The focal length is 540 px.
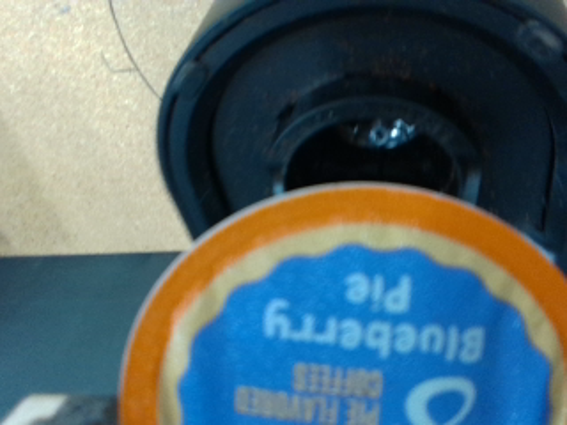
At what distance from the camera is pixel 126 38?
17.46 inches

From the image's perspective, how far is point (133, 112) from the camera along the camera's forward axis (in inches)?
19.49

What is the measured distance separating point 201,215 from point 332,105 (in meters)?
0.06

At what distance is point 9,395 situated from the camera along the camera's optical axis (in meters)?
0.53

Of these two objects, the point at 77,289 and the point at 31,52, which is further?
the point at 77,289

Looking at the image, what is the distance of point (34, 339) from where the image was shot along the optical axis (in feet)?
1.90

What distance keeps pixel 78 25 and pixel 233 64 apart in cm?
36.4

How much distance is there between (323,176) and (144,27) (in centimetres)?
30.7

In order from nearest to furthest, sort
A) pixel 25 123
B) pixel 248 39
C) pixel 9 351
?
pixel 248 39
pixel 25 123
pixel 9 351

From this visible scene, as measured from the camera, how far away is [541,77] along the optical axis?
123 millimetres

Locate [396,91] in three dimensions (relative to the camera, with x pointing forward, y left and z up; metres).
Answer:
(0.134, -0.025, 0.030)

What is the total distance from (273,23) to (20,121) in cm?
47.9

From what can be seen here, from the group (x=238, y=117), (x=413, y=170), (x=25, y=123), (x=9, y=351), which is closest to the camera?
(x=238, y=117)

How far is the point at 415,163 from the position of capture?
18.4 centimetres

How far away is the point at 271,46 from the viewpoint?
13.4cm

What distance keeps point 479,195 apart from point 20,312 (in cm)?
59.1

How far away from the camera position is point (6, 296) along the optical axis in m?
0.64

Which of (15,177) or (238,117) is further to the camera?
(15,177)

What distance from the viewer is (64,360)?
21.57 inches

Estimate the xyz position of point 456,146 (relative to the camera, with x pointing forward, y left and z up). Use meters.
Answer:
(0.137, -0.041, 0.017)

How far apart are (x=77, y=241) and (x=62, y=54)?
0.835 ft

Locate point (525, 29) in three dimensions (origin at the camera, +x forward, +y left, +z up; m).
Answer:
(0.114, -0.049, 0.038)

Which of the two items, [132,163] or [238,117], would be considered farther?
[132,163]
